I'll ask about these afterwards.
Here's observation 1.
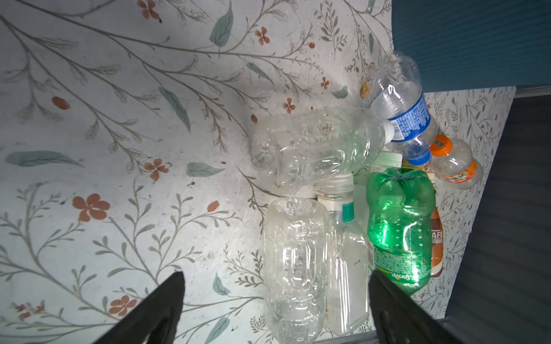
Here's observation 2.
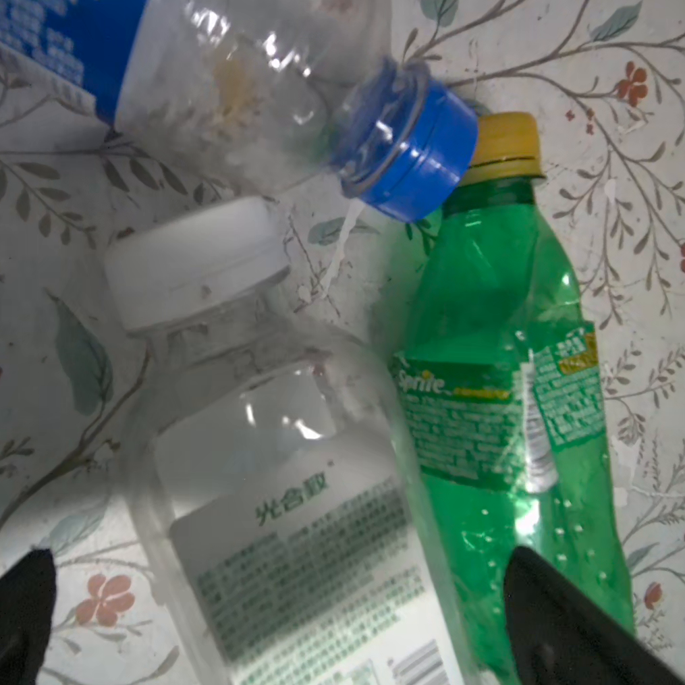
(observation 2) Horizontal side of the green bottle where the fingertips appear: left
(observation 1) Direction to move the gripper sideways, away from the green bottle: left.
